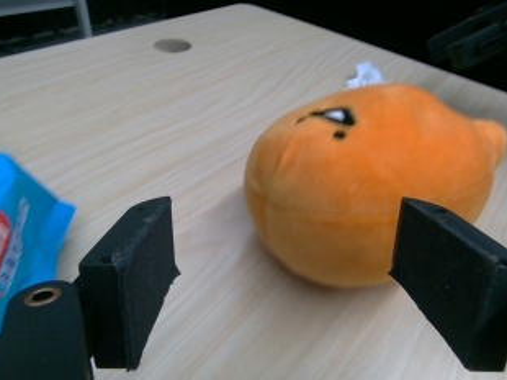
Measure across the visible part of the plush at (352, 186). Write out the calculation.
Real span ≈ 12.3 cm
Edge pixels: (268, 248), (456, 112)
Span in pixels = √((456 − 268)² + (248 − 112)²) = 232 px
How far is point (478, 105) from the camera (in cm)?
43.3
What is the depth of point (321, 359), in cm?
18.9
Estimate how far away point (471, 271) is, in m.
0.072
